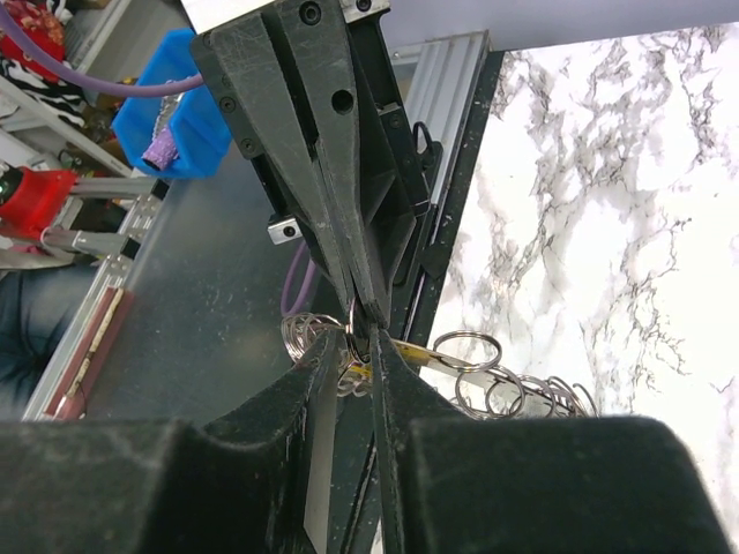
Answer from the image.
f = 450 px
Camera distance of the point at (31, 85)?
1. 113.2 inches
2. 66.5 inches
2.
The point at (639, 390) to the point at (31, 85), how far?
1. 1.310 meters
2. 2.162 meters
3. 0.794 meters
2.
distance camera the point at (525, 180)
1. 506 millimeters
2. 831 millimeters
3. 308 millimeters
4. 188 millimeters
1.
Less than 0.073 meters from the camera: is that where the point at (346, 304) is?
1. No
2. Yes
1.
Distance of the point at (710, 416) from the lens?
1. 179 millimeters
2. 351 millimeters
2.
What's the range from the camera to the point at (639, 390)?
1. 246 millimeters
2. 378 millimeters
2.
